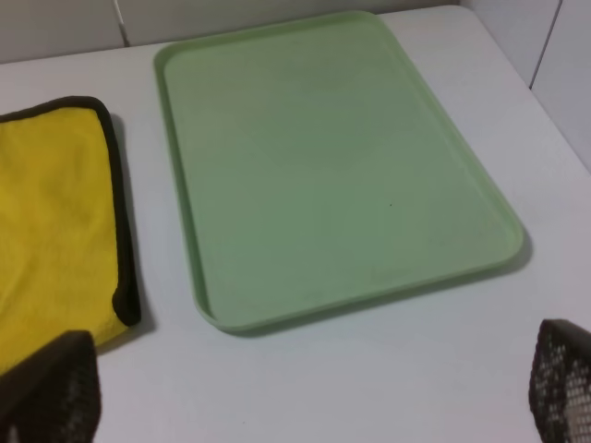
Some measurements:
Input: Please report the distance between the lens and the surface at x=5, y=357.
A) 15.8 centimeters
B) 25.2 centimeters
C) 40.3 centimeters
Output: C)
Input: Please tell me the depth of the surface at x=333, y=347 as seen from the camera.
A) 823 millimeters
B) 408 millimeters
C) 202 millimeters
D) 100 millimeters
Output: B)
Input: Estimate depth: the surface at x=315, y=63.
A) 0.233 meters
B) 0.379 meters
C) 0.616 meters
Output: C)
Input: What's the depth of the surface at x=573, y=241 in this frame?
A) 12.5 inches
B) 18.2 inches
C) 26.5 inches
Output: B)
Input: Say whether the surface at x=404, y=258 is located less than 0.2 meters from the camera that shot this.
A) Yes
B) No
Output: B)
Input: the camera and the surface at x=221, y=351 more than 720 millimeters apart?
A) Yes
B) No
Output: B)
